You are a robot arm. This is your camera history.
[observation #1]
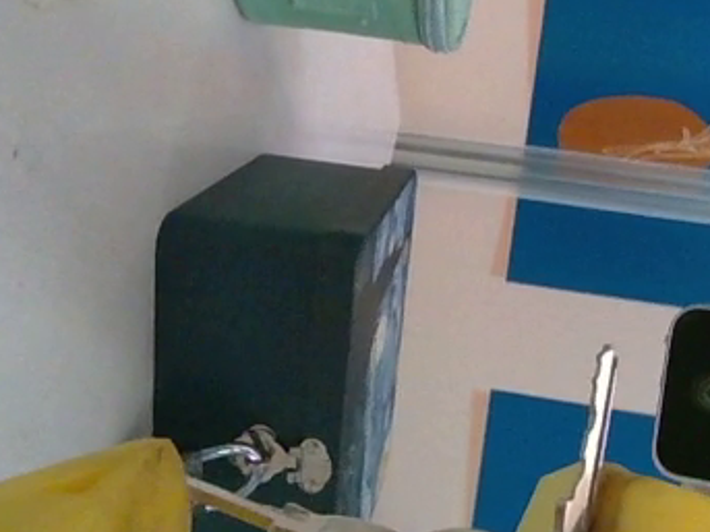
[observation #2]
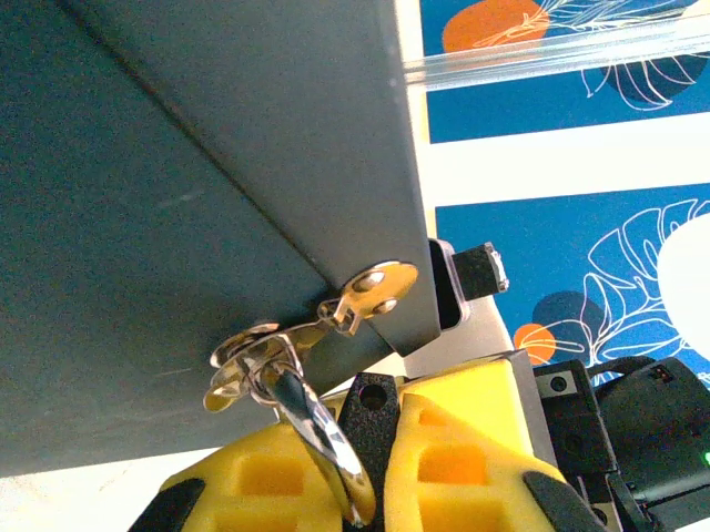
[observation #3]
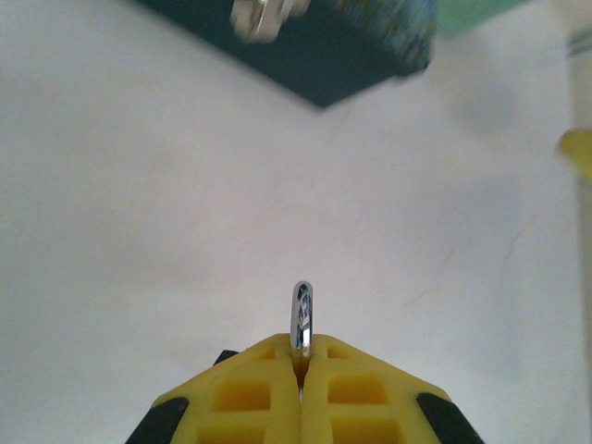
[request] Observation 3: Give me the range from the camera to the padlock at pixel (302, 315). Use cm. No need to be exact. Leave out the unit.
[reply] 8
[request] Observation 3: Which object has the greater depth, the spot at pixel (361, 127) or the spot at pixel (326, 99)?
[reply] spot at pixel (361, 127)
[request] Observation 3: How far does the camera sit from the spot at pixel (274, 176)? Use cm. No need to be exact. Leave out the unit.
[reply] 21
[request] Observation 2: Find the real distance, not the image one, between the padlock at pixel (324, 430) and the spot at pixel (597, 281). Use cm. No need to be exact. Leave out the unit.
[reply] 70
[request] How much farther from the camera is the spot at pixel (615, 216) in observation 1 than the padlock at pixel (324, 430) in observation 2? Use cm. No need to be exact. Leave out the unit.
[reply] 77
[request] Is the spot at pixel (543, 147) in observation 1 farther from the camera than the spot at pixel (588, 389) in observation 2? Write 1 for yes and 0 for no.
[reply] 1
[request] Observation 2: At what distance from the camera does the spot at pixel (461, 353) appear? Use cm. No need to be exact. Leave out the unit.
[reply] 18
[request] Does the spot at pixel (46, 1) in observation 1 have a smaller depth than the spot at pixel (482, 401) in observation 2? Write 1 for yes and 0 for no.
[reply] 0
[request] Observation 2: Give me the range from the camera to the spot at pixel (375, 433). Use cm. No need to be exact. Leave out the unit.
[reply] 8
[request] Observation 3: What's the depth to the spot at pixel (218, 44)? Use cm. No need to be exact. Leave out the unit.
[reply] 19
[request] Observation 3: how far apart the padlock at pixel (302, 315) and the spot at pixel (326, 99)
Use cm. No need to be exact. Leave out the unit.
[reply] 17
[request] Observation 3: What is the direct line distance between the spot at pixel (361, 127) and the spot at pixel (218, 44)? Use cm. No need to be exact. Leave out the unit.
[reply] 12
